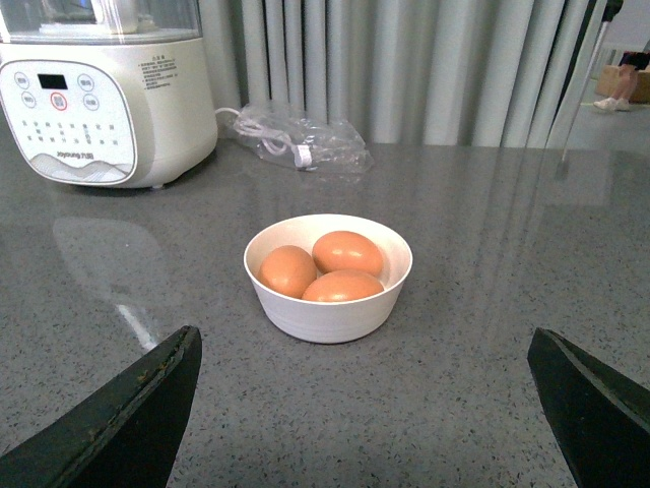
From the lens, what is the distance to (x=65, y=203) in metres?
0.461

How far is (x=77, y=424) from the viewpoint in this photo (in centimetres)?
6.6

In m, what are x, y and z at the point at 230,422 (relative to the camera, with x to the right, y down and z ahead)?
(-0.052, 0.095, 0.219)

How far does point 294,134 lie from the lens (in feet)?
1.922

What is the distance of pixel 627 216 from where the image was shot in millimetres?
444

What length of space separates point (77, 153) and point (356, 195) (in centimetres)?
31.6

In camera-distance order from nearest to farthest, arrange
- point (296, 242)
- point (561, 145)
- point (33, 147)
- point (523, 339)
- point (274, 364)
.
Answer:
1. point (274, 364)
2. point (523, 339)
3. point (296, 242)
4. point (33, 147)
5. point (561, 145)

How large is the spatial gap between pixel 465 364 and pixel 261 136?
48.4 centimetres

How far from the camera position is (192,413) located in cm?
22.4

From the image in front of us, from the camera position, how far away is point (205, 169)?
56.3cm

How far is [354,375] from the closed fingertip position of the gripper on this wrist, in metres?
0.157

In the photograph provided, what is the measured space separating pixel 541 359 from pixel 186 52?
0.498 meters

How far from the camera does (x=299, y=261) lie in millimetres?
285

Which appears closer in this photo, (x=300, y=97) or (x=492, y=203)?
(x=492, y=203)

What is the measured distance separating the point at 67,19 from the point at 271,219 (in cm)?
31.9

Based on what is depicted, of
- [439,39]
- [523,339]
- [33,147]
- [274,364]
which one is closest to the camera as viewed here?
[274,364]

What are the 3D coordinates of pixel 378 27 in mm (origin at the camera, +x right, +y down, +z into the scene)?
(80, -338, 614)

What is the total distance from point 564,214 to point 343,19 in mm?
408

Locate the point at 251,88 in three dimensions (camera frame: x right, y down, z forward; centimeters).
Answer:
(-12.1, -25.9, 65.3)

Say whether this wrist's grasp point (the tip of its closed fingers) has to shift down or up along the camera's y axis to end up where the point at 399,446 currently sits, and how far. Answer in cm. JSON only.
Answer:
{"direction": "down", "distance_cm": 8.0}

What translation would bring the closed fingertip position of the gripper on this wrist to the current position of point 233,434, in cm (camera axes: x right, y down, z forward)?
(-5.7, 7.6, 11.3)

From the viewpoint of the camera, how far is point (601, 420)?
0.252ft

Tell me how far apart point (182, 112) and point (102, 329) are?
28.5cm

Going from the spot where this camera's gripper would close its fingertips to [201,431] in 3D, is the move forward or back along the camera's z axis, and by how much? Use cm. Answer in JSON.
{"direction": "forward", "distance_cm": 11.4}

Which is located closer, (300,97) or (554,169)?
(554,169)

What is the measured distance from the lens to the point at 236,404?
23.0cm

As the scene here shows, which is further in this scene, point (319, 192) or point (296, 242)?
point (319, 192)
